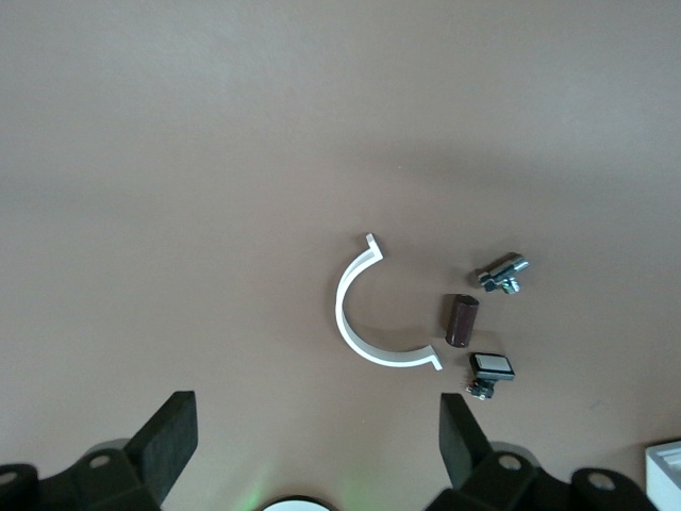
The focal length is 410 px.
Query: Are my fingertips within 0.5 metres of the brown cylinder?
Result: yes
